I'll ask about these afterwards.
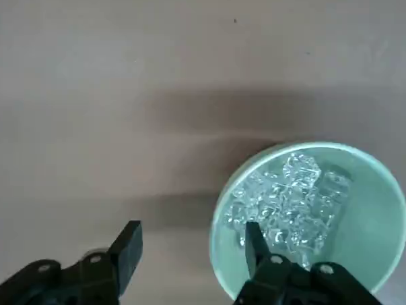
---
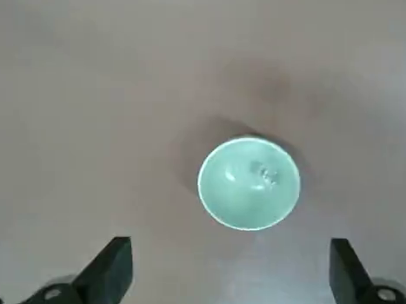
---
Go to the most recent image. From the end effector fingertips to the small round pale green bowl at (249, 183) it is 0.289 m.
